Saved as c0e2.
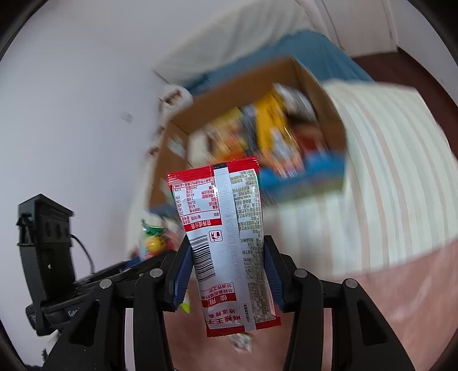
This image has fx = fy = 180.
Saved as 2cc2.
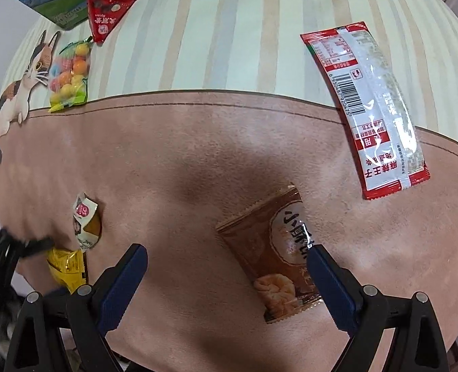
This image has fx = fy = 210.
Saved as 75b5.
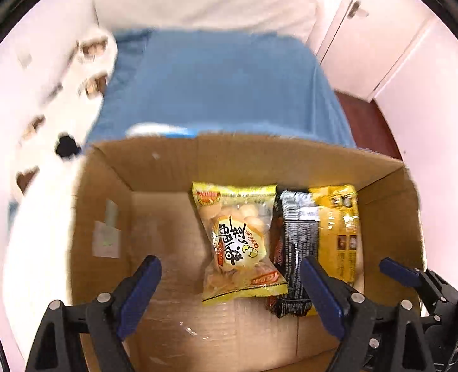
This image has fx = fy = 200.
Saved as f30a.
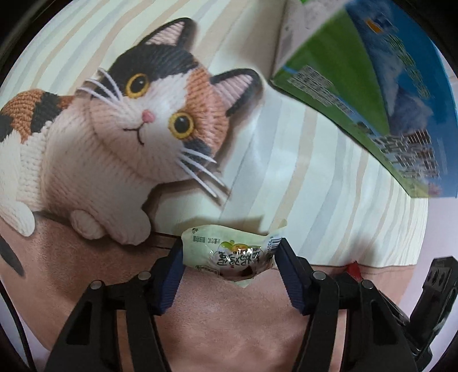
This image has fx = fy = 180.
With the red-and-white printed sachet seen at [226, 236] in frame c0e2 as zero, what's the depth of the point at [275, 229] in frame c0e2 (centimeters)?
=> 20.2 centimeters.
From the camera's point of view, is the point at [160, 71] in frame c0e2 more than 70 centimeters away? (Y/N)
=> Y.
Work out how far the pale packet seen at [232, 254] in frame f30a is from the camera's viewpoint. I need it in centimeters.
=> 10.2 centimeters.
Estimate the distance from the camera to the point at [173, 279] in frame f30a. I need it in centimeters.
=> 8.2 centimeters.
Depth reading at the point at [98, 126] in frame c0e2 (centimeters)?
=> 102.9 centimeters.
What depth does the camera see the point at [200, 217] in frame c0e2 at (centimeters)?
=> 10.3 centimeters.
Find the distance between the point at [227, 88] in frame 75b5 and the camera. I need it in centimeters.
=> 92.0 centimeters.
